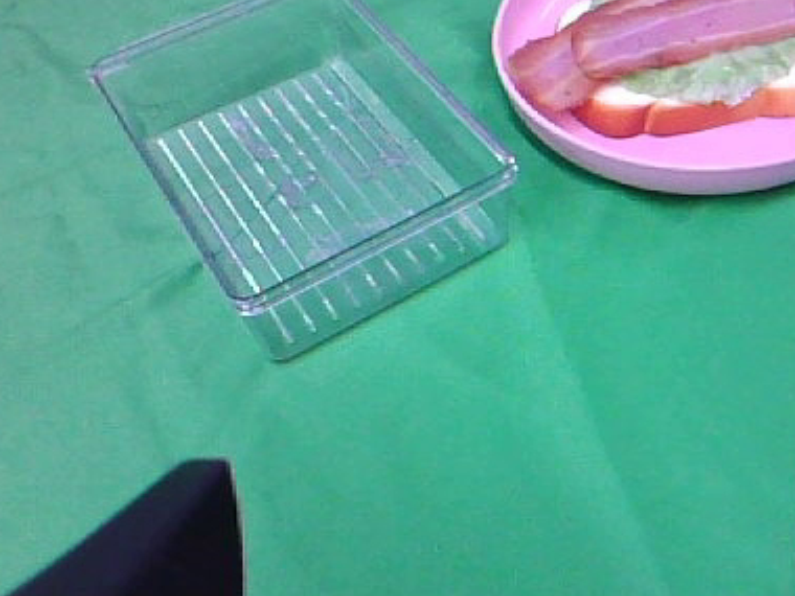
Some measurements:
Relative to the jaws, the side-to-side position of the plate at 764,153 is 13 cm to the right.
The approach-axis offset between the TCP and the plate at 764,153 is 38 cm.
